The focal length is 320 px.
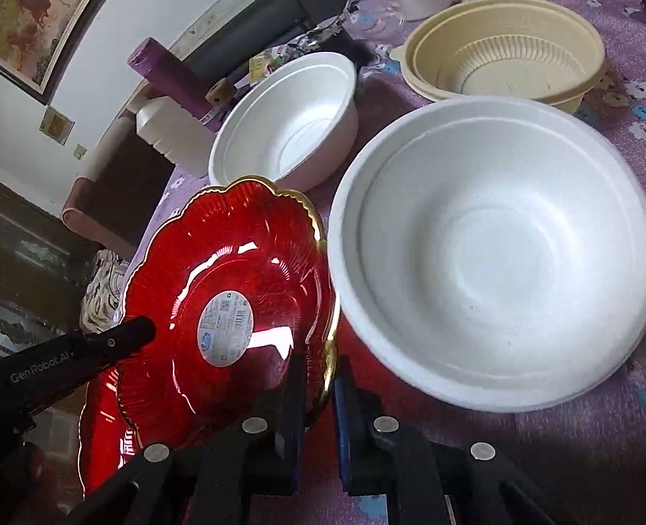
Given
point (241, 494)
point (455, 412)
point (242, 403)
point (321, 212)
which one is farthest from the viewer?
point (321, 212)

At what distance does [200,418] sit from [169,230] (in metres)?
0.118

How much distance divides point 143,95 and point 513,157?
0.445 meters

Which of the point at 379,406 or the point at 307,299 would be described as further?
the point at 307,299

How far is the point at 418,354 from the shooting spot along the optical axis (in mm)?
111

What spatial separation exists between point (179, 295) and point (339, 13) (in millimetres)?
1369

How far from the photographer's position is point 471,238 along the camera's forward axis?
151mm

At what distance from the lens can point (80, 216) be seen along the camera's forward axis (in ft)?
3.468

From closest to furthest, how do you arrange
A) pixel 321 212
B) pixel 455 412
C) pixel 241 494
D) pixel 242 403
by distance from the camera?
pixel 241 494 < pixel 455 412 < pixel 242 403 < pixel 321 212

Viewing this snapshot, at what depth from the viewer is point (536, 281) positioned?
0.124 metres

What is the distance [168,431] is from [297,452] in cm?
12.9

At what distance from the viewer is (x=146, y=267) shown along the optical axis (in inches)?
7.50

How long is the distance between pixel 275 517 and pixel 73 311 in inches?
134.68

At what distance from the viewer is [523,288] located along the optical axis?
0.127 m

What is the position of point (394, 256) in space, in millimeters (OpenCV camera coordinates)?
(33, -3, 146)

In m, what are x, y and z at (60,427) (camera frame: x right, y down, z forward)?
(-2.400, 1.470, 1.877)

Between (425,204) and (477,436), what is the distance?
0.115 metres

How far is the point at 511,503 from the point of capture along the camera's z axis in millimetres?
46

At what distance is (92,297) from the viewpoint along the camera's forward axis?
2.067m

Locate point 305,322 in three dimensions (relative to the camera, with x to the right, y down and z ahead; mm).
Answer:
(-8, 28, 147)

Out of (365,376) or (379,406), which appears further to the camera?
(365,376)

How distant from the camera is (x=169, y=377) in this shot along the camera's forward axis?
17.4cm

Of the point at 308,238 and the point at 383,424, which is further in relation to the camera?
the point at 308,238
